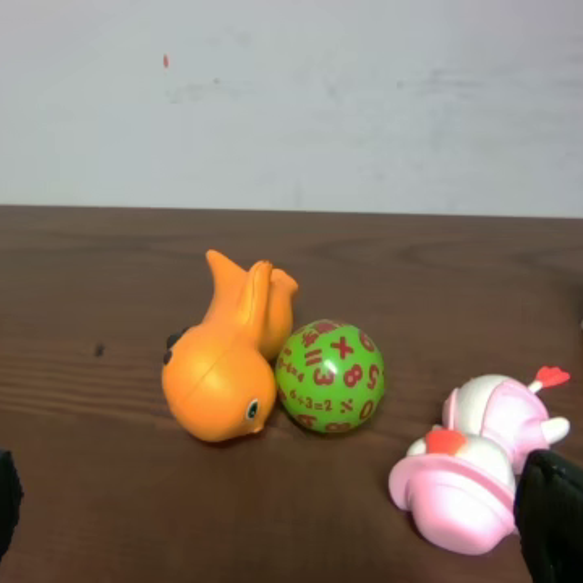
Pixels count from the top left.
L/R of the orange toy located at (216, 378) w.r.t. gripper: left
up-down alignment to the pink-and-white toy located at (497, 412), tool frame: 4.1 inches down
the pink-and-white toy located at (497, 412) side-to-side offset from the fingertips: 4.9 inches to the right
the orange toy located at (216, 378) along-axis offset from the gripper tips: 6.8 inches
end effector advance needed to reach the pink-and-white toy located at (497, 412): 5.8 inches
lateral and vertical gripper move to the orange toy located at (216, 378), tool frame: 0.9 inches to the left and 3.9 inches down
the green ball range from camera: 11.6 inches
